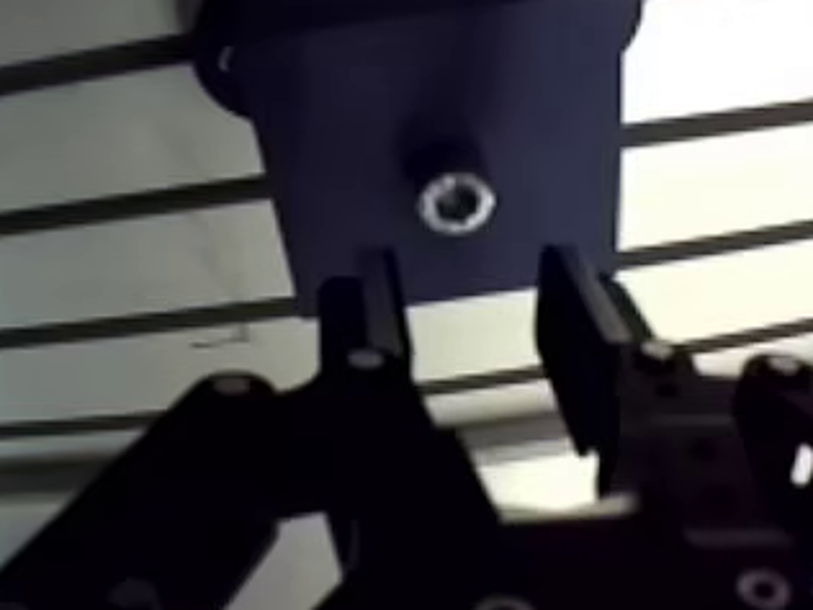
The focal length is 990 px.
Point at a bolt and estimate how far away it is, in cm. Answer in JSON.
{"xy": [454, 204], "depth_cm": 20.0}
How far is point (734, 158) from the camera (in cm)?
28.6
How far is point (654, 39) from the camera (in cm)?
26.2
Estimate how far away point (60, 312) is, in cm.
32.5
